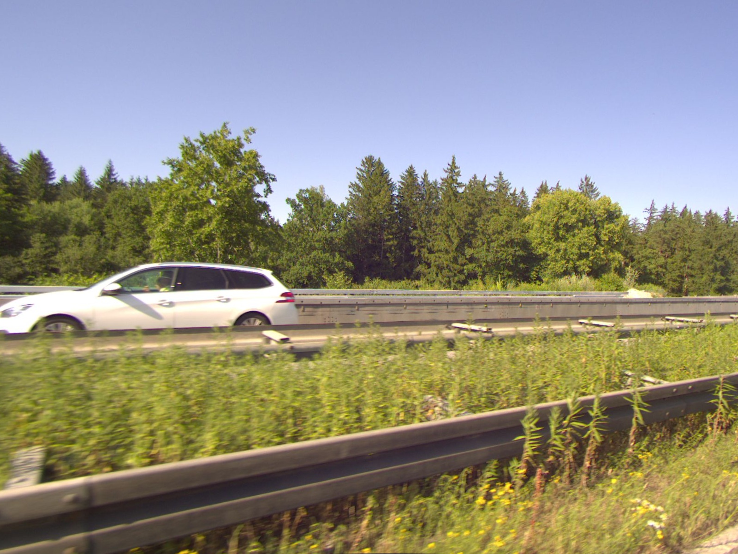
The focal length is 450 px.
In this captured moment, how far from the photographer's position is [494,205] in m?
76.8

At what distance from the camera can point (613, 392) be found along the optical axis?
118 inches

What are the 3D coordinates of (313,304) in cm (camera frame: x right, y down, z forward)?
(-102, 49, 855)

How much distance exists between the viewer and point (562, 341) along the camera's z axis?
3827 mm

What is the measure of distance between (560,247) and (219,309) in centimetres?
6463

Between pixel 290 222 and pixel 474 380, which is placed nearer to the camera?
pixel 474 380

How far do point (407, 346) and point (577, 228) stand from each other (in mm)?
69299

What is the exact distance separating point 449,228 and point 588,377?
7253cm

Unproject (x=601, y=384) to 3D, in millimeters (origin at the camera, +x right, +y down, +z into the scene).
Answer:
(1645, 728, 3132)

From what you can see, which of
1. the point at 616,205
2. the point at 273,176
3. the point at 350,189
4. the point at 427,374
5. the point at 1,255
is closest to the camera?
the point at 427,374

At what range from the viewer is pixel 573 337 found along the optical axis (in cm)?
433

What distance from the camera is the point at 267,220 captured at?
20723mm

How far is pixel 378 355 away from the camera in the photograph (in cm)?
317

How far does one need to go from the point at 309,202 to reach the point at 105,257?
101 ft

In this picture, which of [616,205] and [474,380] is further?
[616,205]

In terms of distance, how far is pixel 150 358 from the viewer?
2.66m

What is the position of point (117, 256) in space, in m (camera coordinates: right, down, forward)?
(-37.84, -2.94, 70.63)

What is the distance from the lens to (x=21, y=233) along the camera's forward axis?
209 ft

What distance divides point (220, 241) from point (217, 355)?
18.3 metres

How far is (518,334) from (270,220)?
17.9 metres

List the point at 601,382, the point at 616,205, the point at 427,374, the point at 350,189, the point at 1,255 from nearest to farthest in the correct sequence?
the point at 427,374 < the point at 601,382 < the point at 1,255 < the point at 616,205 < the point at 350,189

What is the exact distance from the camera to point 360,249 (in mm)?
78444

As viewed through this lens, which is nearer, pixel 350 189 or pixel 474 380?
pixel 474 380
